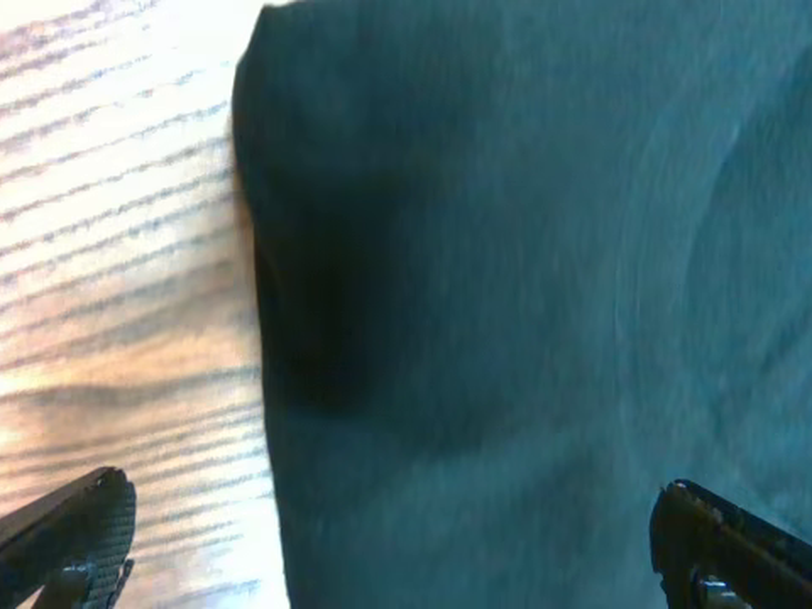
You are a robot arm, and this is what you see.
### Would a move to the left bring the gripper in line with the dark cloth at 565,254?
no

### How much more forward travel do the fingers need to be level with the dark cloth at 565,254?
about 0.067 meters

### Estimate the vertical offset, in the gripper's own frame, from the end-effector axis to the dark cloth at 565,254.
0.020 meters up

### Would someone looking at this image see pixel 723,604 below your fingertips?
yes

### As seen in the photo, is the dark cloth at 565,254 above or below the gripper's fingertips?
above

